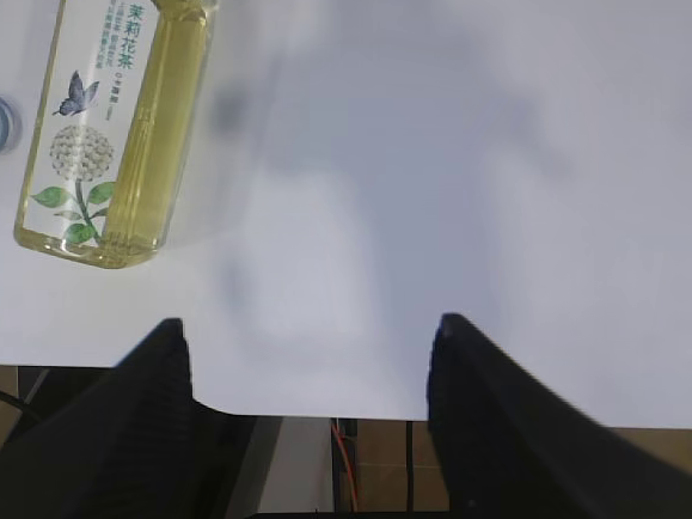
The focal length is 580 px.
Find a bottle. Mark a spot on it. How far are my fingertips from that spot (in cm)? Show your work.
Where the fingertips would meet: at (306, 332), depth ~ 12.1 cm
Bottle: at (106, 160), depth ~ 26.2 cm
Ahead = object depth - fingertip depth = 26.2 - 12.1 = 14.1 cm
Right of the fingertips ~ -9.0 cm
Down from the fingertips ~ -4.7 cm
Distance = sqrt(ahead**2 + right**2 + down**2) = sqrt(14.1**2 + (-9.0)**2 + (-4.7)**2) = 17.4 cm
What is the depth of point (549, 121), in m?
0.30
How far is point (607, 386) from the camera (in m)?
0.31
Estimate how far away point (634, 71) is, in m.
0.30
